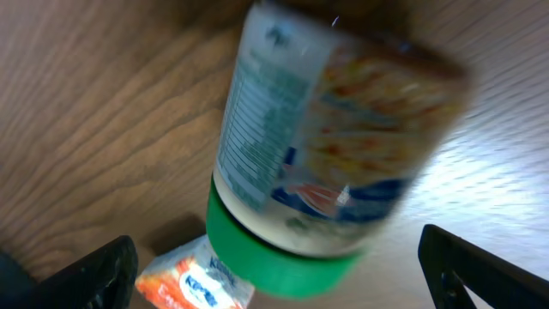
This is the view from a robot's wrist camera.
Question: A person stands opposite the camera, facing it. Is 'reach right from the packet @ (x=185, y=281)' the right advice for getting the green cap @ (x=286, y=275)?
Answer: no

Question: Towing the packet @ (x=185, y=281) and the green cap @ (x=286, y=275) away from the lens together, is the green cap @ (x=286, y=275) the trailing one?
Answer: yes

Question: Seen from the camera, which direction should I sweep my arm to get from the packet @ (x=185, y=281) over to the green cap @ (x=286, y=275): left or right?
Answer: right

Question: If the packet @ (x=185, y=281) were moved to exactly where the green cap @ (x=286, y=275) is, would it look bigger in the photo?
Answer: yes

